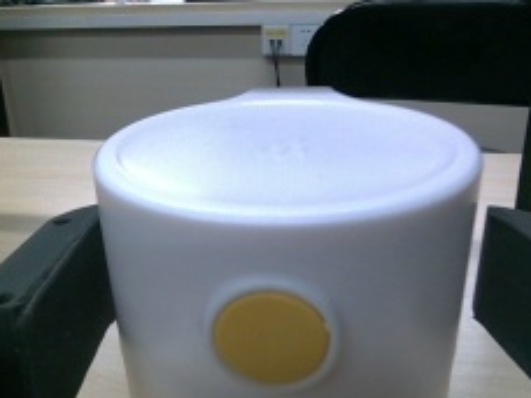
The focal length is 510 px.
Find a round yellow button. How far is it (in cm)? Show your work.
Pixel: (271, 327)
Edges: (215, 337), (329, 337)
Size in pixels = 329 − 215 = 114 px
Actual size ≈ 1.2 cm
Depth = focal length × actual size / size in pixels = 510 × 1.2 / 114 = 5.4 cm
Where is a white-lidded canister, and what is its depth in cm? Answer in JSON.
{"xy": [287, 196], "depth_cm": 6.1}
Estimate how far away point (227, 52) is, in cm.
150.3
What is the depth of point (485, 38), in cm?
75.0
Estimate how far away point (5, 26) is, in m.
1.590
